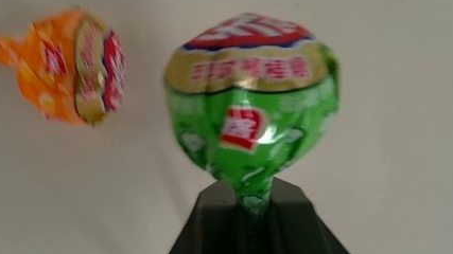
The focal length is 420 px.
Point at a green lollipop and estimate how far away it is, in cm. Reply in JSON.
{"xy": [250, 108], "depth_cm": 6.8}
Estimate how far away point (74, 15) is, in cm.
11.3
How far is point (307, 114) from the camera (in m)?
0.071
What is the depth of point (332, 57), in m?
0.076
